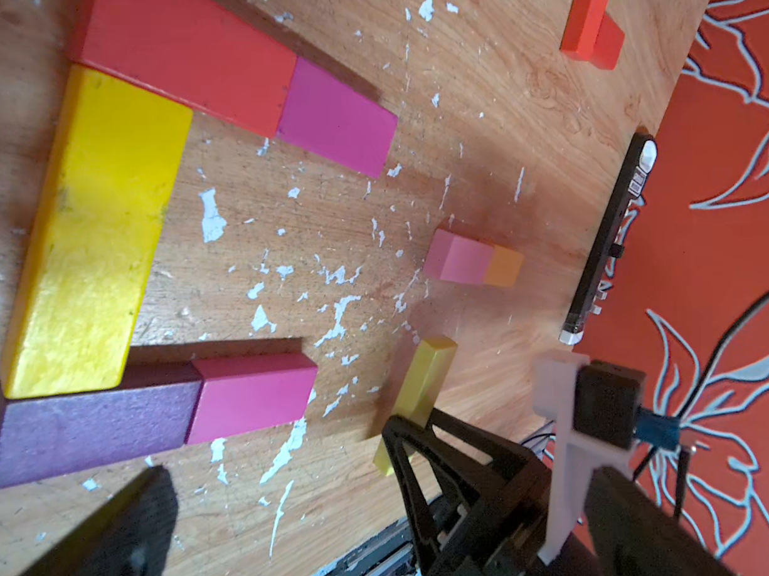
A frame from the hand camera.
- fingertip offset to the red block at (187,49): 6 centimetres left, 8 centimetres up and 7 centimetres forward
